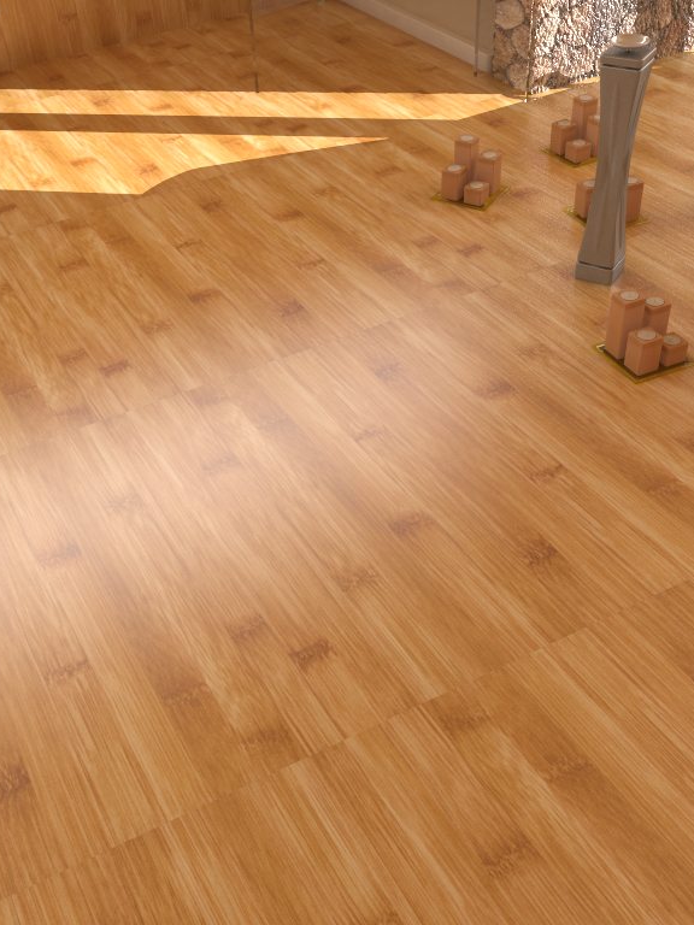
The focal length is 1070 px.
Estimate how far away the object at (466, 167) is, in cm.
250.7
